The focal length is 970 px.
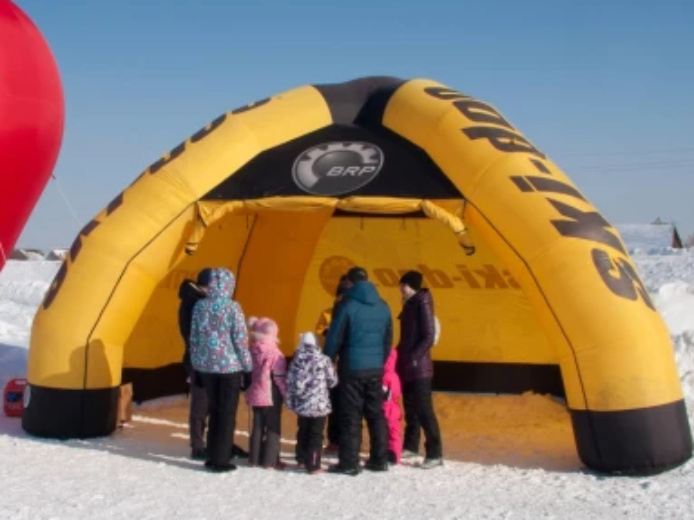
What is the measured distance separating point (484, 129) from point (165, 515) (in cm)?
410

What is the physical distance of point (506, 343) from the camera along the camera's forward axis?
1036cm

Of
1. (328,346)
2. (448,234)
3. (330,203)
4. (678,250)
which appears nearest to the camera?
(328,346)

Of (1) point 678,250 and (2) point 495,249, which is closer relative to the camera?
(2) point 495,249

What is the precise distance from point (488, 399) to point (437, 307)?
1.14m

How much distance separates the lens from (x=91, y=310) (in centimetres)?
798

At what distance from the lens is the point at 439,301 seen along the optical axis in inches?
417

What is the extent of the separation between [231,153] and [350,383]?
2516 mm

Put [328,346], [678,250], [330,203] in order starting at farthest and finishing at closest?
[678,250], [330,203], [328,346]

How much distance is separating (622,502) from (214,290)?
9.84ft

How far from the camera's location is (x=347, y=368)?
6797mm

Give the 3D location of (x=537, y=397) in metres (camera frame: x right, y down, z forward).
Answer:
(1.95, 1.41, 10.13)

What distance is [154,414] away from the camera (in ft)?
31.9

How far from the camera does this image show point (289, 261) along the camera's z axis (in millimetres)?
10957

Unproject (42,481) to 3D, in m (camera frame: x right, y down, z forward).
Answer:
(-2.02, 1.47, 6.41)

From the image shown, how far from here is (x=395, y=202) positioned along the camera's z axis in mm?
7892

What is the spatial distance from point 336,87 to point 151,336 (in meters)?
3.34

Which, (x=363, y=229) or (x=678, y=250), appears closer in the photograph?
(x=363, y=229)

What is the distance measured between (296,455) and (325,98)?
10.6 feet

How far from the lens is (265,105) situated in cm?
868

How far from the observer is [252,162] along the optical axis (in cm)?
839

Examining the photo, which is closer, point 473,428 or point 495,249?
point 495,249

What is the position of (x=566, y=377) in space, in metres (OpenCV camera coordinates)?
(1.53, 0.82, 6.89)
